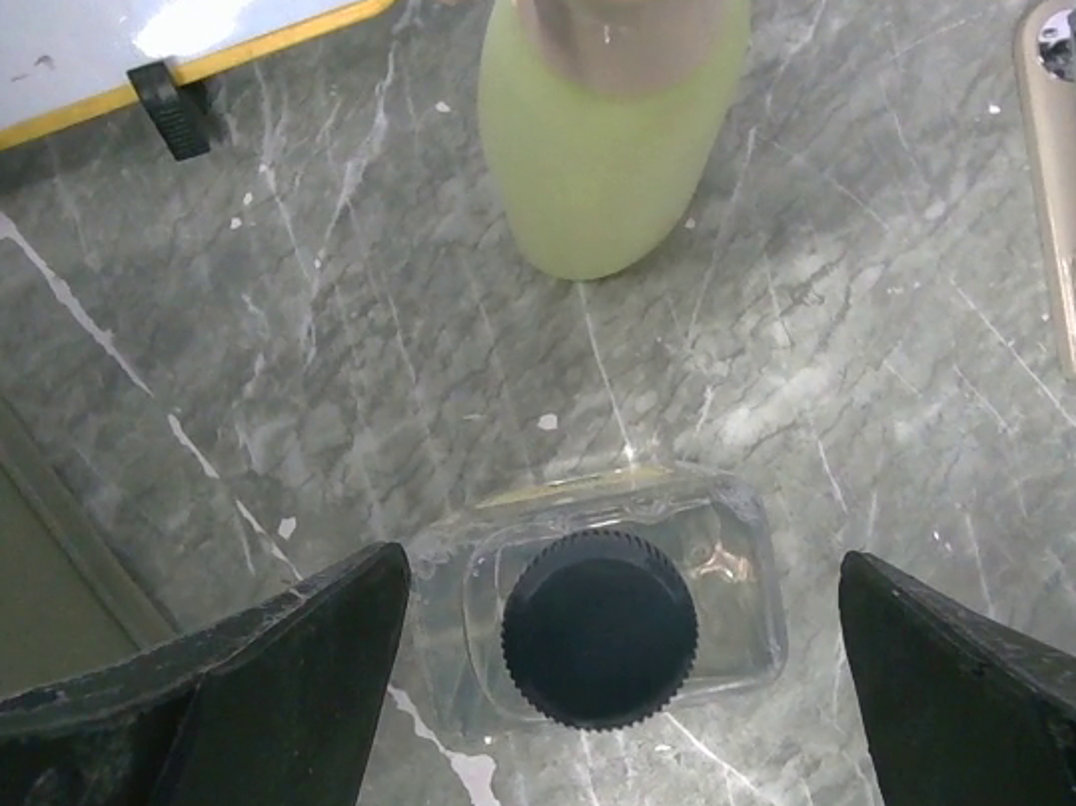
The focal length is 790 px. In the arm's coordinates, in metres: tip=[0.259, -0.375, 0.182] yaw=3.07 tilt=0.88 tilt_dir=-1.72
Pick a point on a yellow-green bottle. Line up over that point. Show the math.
Yellow-green bottle: pixel (605, 80)
Where the gripper would land: (634, 568)
Gap right in the picture: about -0.004 m
Gap up in the picture: about 0.103 m
Picture right, in the arm's axes = (cos(yaw), sin(yaw)) = (cos(3.07), sin(3.07)) = (-0.997, 0.072)
Picture up, in the arm's axes = (-sin(yaw), cos(yaw)) = (-0.072, -0.997)
Move = gap right * picture right + gap up * picture up = -0.004 * (-0.997, 0.072) + 0.103 * (-0.072, -0.997) = (-0.003, -0.103) m
Goal = tip + move = (0.259, -0.375) + (-0.003, -0.103) = (0.256, -0.478) m
Distance to move = sqrt((-0.003)^2 + (-0.103)^2) = 0.103 m
Lined up to begin with (within 0.02 m)? 0.103 >= 0.02, so no
